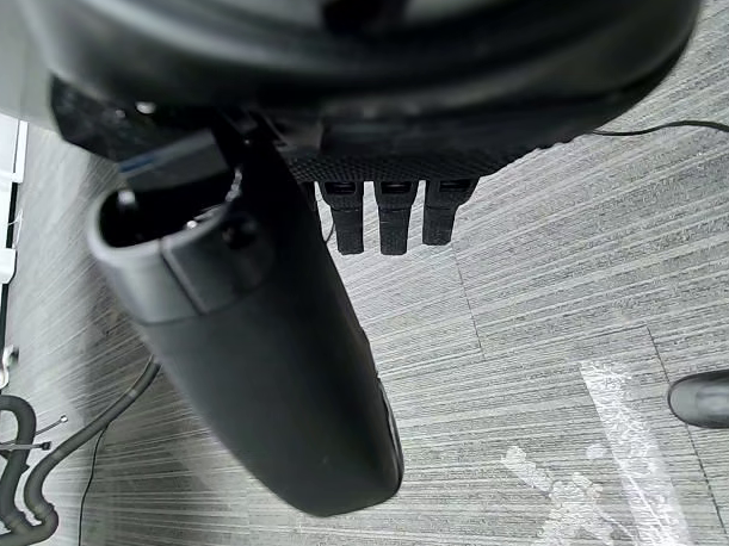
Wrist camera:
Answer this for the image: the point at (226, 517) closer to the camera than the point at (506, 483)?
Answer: No
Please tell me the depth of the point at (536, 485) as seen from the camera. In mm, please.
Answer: 544
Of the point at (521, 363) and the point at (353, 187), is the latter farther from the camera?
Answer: No
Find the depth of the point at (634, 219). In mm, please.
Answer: 508
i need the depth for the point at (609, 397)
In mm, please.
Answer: 503
